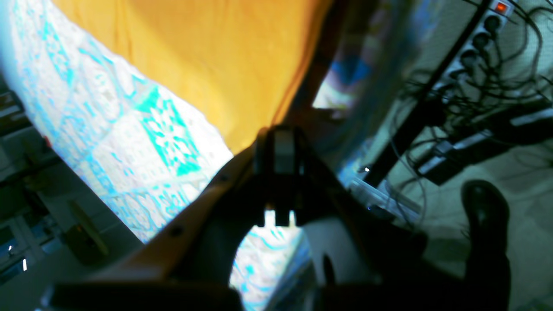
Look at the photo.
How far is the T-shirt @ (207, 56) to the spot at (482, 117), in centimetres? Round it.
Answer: around 79 cm
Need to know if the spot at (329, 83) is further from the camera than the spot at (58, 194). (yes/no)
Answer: no
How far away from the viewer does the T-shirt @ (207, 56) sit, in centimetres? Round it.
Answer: around 14 cm
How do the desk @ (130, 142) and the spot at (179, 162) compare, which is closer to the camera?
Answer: the spot at (179, 162)
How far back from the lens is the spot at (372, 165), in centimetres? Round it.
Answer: around 89 cm
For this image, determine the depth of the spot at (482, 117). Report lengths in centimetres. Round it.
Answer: around 65 cm
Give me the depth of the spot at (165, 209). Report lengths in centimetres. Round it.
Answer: around 34 cm
